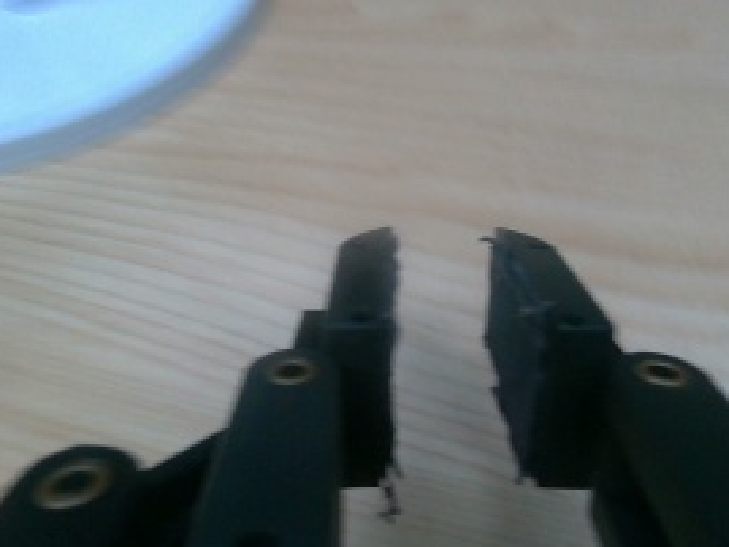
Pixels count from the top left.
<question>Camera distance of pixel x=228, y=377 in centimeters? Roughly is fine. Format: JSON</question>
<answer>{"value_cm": 15}</answer>
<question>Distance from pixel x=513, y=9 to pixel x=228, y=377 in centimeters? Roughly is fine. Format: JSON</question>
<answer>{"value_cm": 19}</answer>
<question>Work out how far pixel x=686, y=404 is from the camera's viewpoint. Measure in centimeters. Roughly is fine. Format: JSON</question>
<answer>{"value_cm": 7}</answer>
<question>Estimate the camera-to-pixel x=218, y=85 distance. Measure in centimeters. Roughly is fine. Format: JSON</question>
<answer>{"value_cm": 23}</answer>
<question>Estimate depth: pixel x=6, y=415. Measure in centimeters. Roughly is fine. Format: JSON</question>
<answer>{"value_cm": 15}</answer>
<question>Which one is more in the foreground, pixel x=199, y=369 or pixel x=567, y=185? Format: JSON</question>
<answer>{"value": "pixel x=199, y=369"}</answer>
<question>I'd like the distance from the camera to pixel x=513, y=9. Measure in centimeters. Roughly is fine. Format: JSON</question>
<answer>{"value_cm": 24}</answer>
